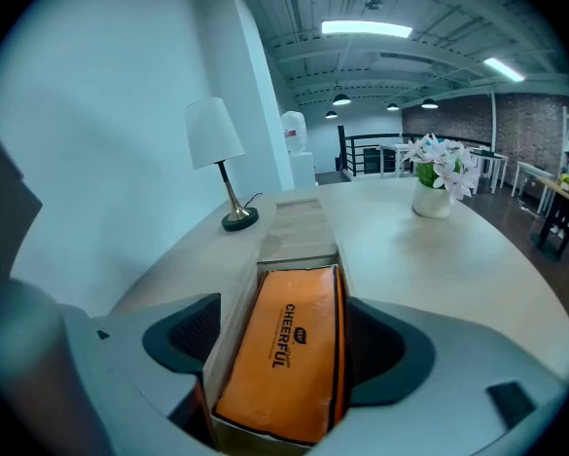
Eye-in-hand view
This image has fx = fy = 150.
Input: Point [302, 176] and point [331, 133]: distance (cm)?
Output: 404.4
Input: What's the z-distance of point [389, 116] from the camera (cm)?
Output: 367.3
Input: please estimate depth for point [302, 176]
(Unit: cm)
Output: 154.8
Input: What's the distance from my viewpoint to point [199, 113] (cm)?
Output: 28.6
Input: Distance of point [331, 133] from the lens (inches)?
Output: 170.1
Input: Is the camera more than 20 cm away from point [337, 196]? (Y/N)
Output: Y
